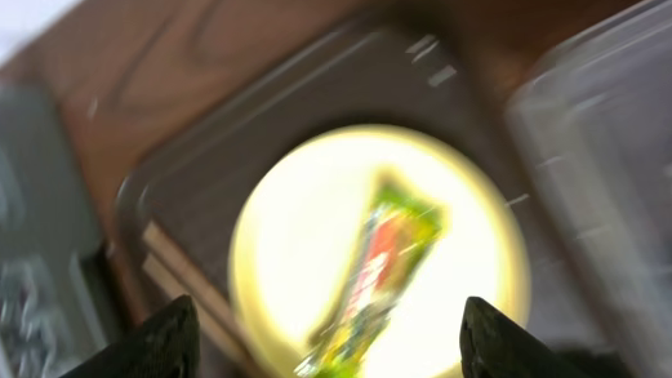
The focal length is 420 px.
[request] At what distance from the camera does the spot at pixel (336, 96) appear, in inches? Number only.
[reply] 11.4
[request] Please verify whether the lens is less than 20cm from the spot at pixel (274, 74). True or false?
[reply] false
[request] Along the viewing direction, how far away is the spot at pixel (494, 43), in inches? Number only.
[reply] 10.0
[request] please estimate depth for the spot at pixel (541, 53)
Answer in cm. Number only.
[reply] 24.7
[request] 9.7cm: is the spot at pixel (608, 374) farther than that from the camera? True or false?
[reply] true
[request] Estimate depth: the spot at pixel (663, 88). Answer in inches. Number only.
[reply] 8.9
